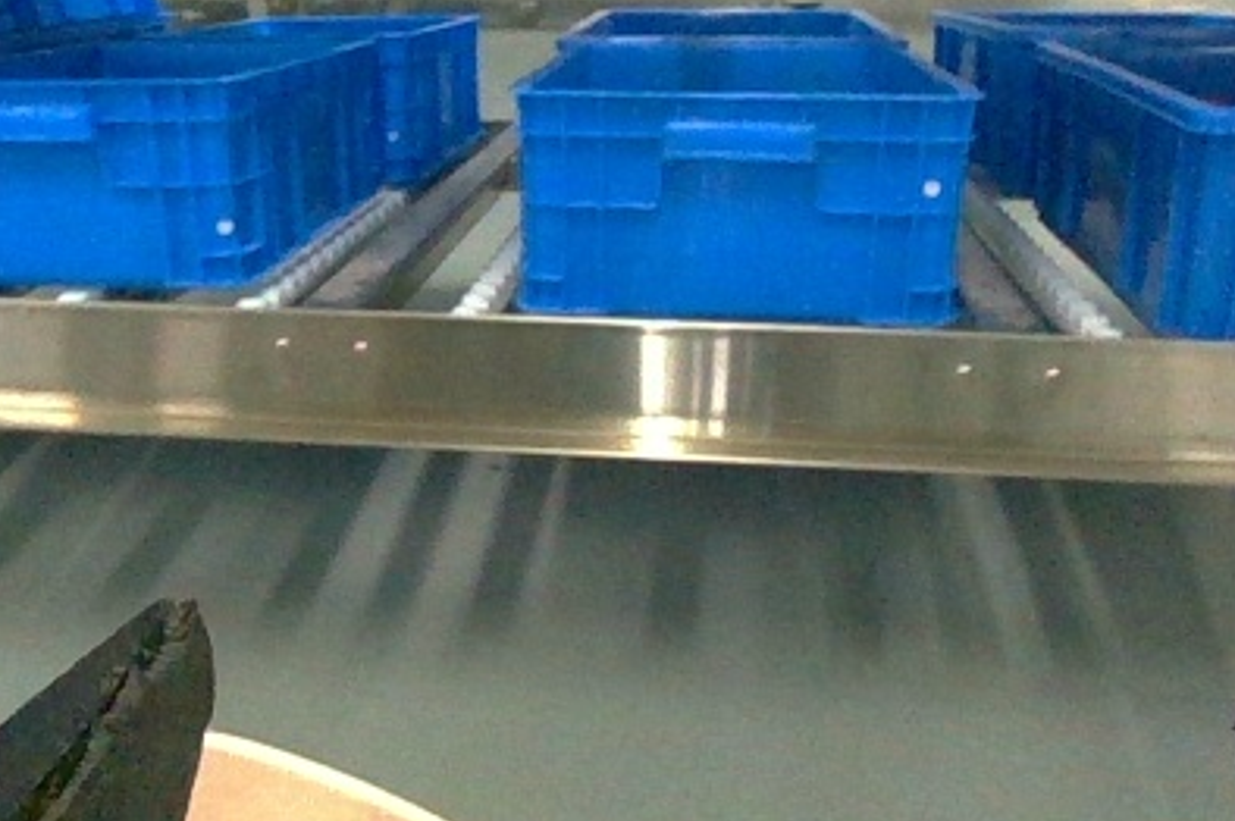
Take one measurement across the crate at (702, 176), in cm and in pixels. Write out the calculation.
Physical span ≈ 30.3 cm
Endpoints: (521, 170), (960, 186)
Apparent span = √((960 - 521)² + (186 - 170)²) = 439 px
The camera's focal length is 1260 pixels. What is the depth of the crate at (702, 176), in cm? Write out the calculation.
Depth = focal length × physical span / apparent span = 1260 × 30.3 / 439 = 87.0 cm
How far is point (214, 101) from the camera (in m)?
0.934
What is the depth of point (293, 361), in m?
0.855
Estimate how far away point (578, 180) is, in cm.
88.7
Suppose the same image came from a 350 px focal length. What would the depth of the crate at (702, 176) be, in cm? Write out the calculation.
Depth = focal length × physical span / apparent span = 350 × 30.3 / 439 = 24.2 cm
